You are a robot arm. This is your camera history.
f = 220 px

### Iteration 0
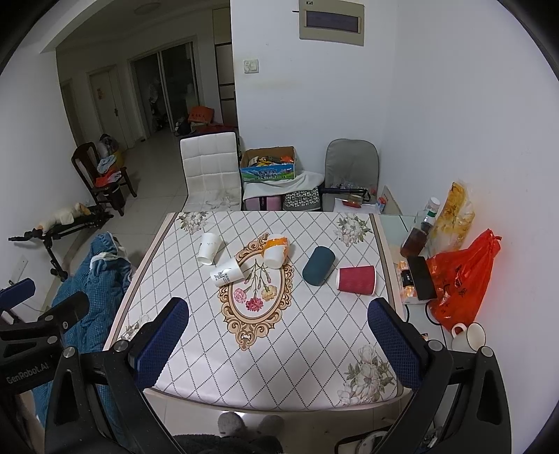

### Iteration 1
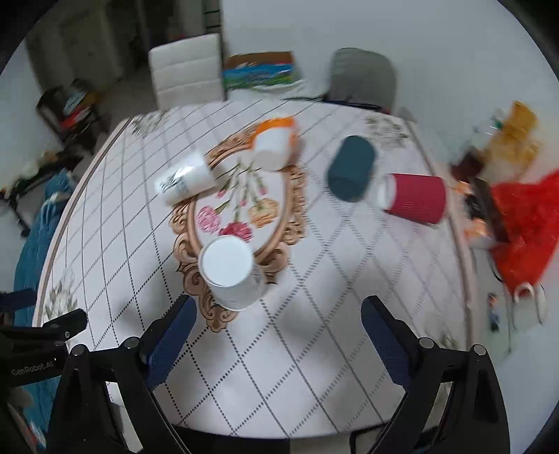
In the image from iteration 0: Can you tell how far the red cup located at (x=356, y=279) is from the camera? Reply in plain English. Its depth is about 57.0 cm.
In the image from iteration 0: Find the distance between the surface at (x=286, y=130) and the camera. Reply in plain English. About 134.0 cm.
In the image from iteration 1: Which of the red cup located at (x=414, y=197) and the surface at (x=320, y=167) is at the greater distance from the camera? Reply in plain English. The surface at (x=320, y=167) is further away.
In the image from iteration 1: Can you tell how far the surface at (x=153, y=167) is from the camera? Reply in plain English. Close to 41.1 cm.
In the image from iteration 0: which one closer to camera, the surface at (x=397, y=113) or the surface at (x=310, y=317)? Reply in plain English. The surface at (x=310, y=317) is the nearer one.
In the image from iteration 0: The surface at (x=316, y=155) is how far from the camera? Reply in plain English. Depth: 144.7 cm.
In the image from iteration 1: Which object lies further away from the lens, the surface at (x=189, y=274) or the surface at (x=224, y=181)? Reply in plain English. The surface at (x=224, y=181) is the farther one.
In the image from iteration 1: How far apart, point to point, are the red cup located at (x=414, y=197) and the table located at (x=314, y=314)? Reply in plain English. Roughly 25.5 cm.
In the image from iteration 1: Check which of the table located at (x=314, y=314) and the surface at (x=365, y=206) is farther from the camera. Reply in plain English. It's the surface at (x=365, y=206).
